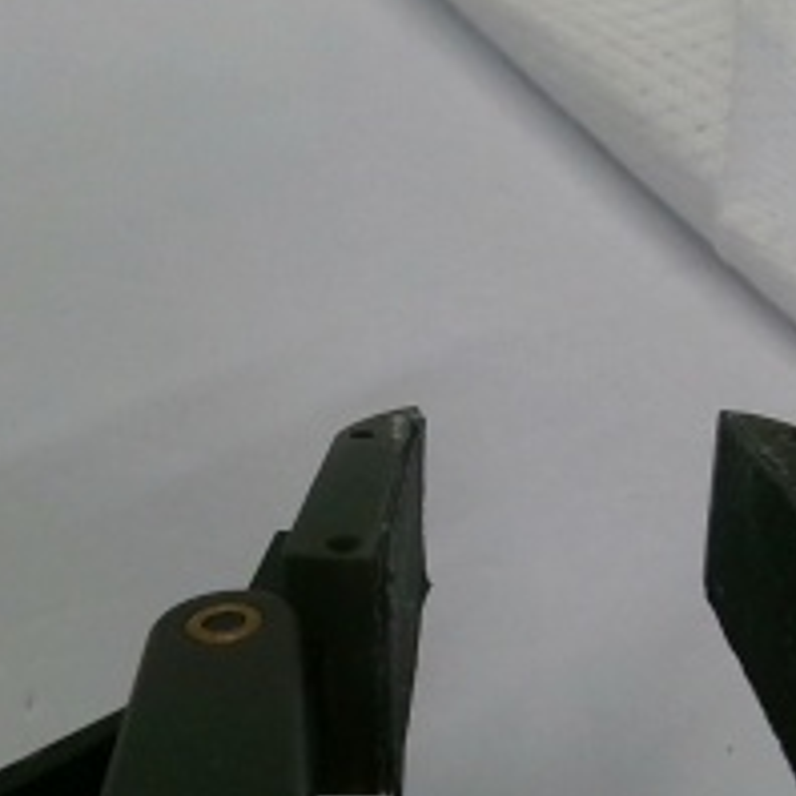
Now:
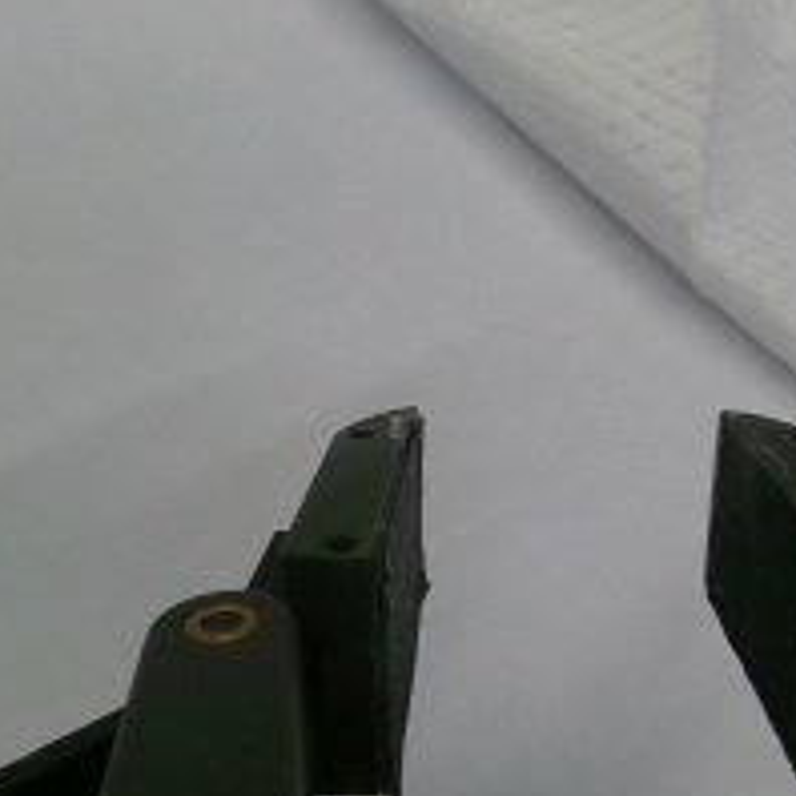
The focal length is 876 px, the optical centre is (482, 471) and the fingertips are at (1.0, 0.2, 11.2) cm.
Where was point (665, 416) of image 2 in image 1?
[673, 400]
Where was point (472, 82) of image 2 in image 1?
[507, 48]
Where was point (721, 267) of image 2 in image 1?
[742, 237]
